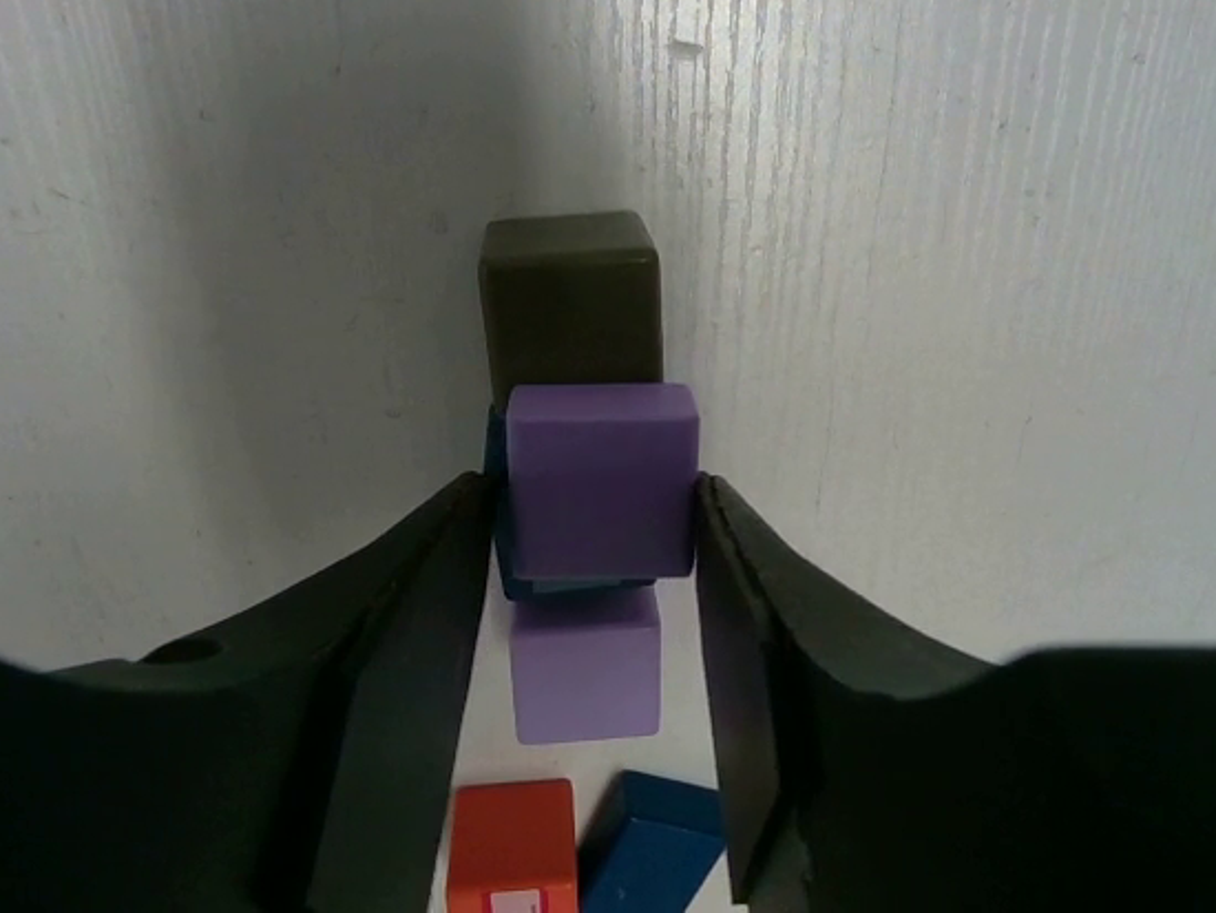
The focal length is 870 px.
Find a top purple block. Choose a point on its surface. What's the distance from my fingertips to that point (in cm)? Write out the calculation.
Where the fingertips would meet: pixel (591, 492), depth: about 14.9 cm
Top purple block: pixel (602, 485), depth: about 14.0 cm
Forward = object depth - fingertip depth = 14.0 - 14.9 = -0.9 cm
Right of the fingertips: about 0.2 cm
Down from the fingertips: about -0.2 cm
Total distance = sqrt(forward^2 + right^2 + down^2) = sqrt((-0.9)^2 + 0.2^2 + (-0.2)^2) = 0.9 cm
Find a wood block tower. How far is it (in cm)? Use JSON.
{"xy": [586, 416], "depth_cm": 13.7}
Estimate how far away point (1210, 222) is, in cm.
17.5
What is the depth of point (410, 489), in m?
0.184
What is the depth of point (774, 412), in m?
0.185
